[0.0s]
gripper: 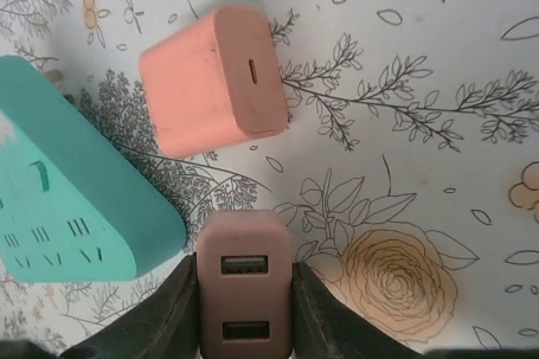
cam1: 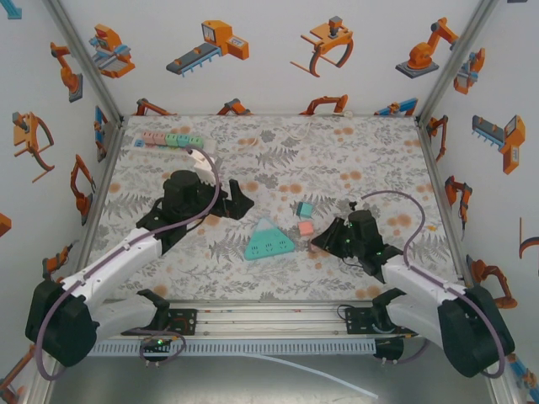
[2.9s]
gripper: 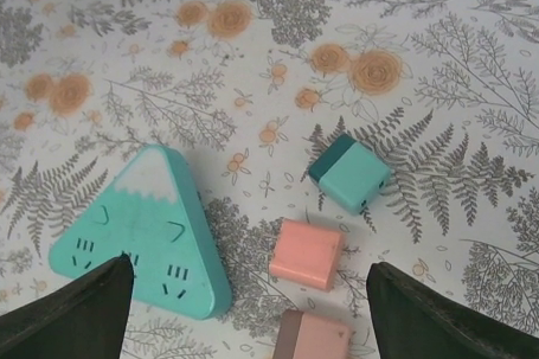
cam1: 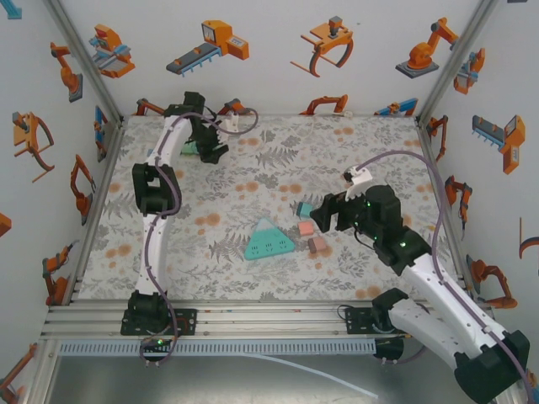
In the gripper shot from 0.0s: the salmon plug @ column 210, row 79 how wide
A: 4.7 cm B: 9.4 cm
A

